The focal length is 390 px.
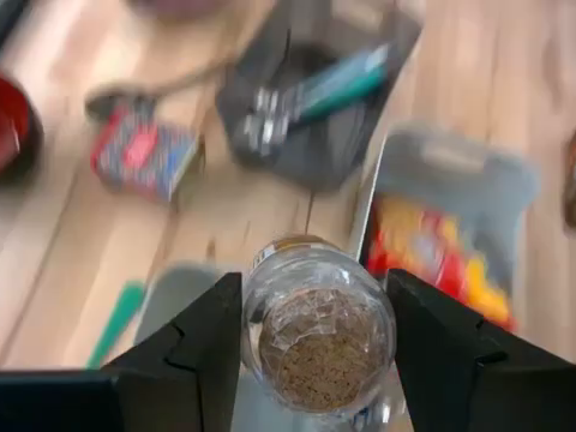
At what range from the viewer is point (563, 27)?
0.51 m

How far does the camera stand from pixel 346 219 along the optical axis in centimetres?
38.6

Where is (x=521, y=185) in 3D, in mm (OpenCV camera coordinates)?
(203, -27, 342)

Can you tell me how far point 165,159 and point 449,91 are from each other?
13.03 inches

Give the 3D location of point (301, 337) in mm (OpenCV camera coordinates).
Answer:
(3, 28, 90)

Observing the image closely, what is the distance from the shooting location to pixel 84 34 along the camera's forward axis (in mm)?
426

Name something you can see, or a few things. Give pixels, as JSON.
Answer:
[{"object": "clear jar", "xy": [322, 330]}]

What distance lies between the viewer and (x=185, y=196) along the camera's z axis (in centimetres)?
36.6

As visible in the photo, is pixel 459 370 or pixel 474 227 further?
pixel 474 227

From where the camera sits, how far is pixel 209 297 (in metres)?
0.09

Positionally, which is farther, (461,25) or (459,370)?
(461,25)

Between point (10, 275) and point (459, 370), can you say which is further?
point (10, 275)

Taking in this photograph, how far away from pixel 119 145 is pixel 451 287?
292 millimetres

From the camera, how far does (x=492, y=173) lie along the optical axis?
35.5 cm

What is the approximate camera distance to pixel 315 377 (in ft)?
0.30

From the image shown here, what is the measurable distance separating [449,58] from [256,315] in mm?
479

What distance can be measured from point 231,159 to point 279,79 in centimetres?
11.1

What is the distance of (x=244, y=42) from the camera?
0.45m
